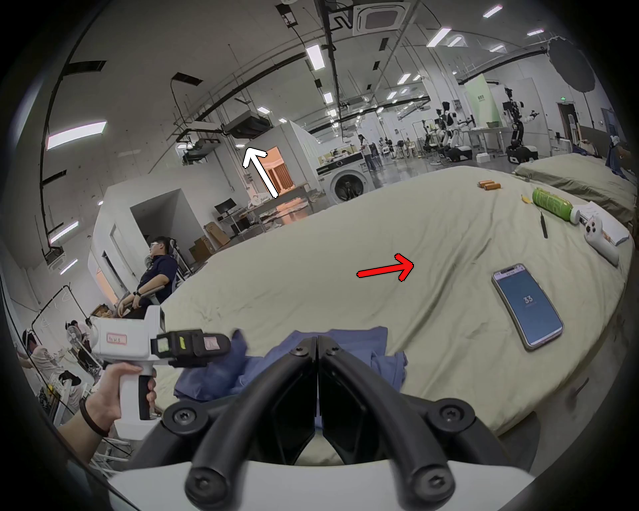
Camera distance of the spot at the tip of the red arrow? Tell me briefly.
Somewhere near 36.9 cm.
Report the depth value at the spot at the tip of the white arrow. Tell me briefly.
Depth: 635.7 cm.
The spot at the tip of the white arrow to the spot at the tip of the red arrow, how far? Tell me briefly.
785.2 cm or so.
